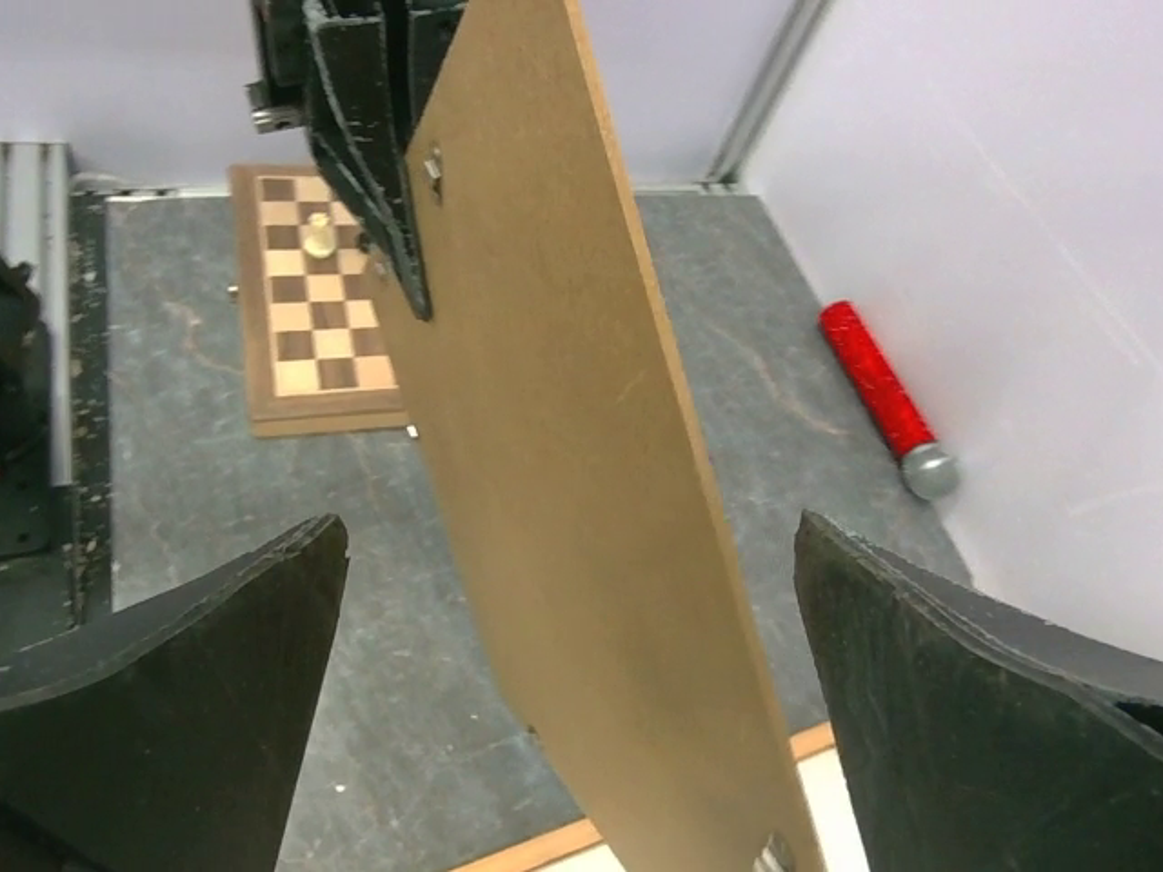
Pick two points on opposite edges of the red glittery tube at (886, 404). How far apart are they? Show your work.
Real size ≈ 22.2 cm
Opposite edges: (825, 310), (944, 493)
Size in the image = √((944 − 825)² + (493 − 310)²) = 218 px
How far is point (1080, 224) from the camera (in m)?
0.61
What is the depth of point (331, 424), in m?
0.63
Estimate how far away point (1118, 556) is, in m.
0.62
